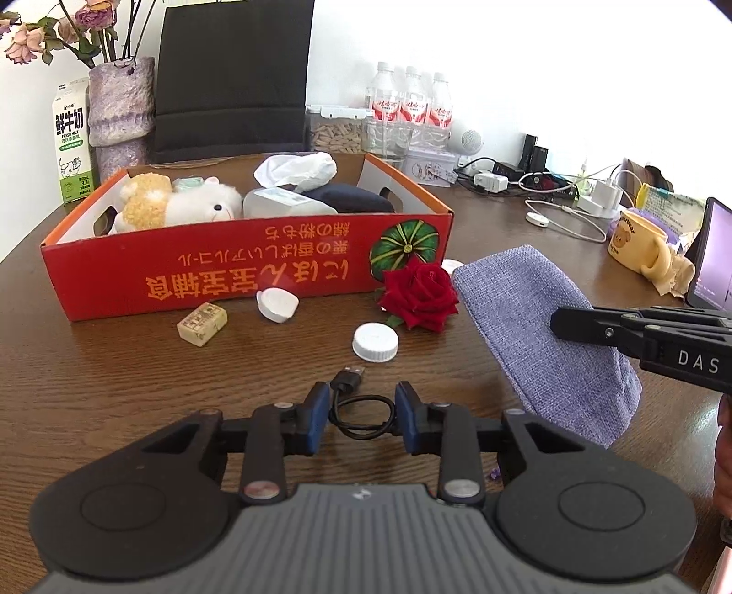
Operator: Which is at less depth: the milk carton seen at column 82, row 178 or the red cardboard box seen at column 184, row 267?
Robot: The closer one is the red cardboard box.
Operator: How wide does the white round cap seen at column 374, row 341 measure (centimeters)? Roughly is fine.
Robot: Looks like 3 centimeters.
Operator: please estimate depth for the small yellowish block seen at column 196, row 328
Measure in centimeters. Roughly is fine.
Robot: It's 21 centimeters away.
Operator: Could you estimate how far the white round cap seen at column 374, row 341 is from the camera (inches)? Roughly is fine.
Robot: Maybe 9 inches.
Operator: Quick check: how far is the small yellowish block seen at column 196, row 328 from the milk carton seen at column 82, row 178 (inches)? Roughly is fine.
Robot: Straight line: 21 inches.
